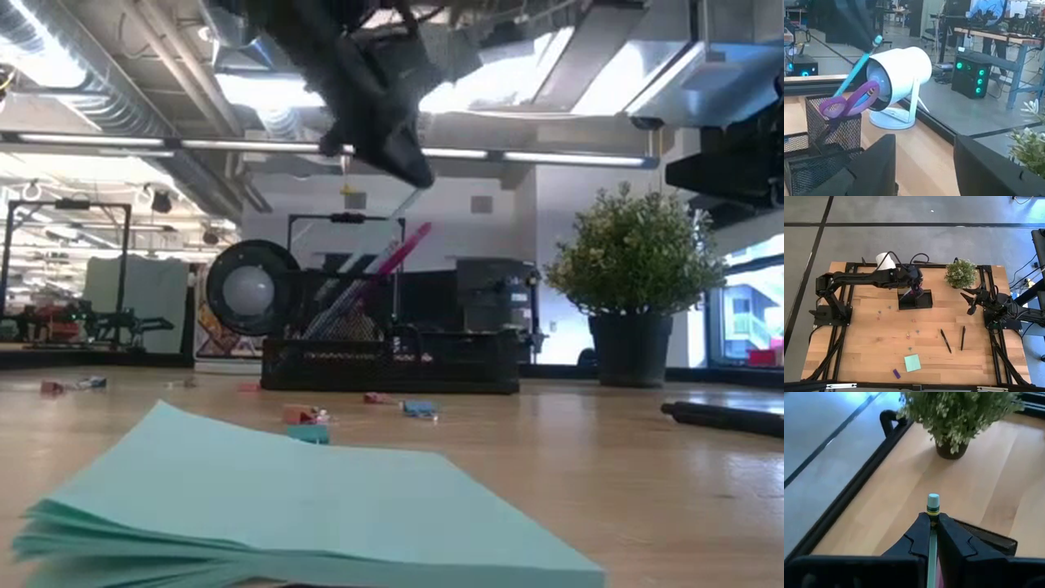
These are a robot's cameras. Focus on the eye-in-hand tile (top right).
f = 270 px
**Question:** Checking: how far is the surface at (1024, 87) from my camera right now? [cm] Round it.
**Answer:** Around 349 cm

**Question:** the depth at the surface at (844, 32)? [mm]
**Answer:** Around 311 mm

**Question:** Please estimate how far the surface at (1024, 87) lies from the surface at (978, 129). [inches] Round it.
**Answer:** Around 44 in

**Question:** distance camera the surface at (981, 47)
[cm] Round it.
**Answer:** Around 417 cm

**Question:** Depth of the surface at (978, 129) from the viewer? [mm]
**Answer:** Around 2805 mm

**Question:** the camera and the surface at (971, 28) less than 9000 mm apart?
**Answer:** Yes

